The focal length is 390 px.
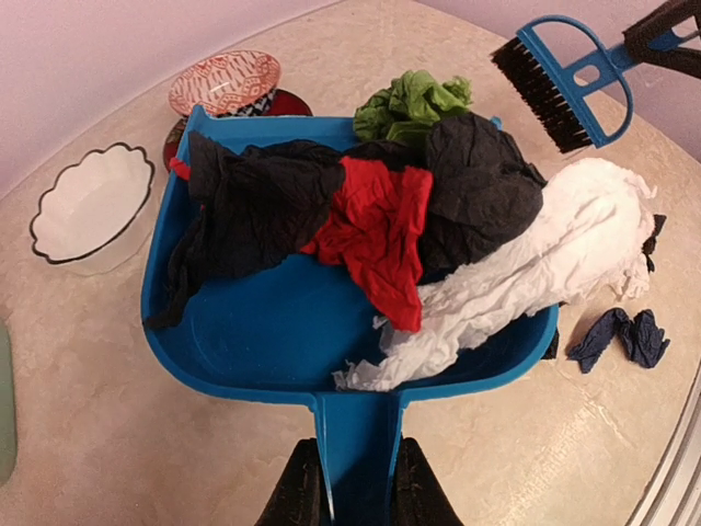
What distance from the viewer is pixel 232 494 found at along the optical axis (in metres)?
0.216

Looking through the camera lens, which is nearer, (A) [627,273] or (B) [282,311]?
(B) [282,311]

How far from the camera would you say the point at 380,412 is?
8.2 cm

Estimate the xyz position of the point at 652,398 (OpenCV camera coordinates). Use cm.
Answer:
(24.6, 11.0, 23.6)

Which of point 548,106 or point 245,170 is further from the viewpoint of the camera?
point 548,106

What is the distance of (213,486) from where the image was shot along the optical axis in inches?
8.62

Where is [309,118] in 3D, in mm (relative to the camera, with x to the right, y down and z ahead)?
(-16, -55, 140)

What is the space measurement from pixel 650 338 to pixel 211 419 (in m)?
0.344

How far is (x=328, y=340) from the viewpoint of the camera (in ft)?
0.369

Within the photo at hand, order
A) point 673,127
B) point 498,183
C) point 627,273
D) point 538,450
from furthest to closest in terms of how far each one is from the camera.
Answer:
point 673,127, point 627,273, point 538,450, point 498,183

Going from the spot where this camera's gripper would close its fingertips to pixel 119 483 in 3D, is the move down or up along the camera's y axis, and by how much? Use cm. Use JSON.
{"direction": "down", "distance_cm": 10.9}

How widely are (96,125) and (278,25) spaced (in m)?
0.339

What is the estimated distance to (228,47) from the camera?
52.0cm

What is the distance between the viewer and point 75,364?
0.852 feet

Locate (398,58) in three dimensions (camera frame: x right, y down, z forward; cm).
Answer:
(6.3, -27.7, 47.1)

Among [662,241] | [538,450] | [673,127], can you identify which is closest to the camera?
[538,450]

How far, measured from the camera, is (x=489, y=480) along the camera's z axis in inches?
8.60

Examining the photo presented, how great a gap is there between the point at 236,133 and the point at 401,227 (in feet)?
0.271

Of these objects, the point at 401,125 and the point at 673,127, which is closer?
the point at 401,125

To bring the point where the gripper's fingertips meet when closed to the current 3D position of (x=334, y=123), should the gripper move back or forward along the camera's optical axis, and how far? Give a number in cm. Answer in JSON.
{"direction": "forward", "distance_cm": 4.5}

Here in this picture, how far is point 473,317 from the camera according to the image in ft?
0.295

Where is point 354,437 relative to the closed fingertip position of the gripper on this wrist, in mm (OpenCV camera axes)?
(-1, -12, -13)

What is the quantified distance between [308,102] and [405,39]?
0.211 m

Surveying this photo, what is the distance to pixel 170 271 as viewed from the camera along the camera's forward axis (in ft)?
0.335

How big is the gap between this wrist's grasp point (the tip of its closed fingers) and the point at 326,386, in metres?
0.021

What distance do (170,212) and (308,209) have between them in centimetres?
4.5

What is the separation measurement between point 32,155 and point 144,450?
0.440m
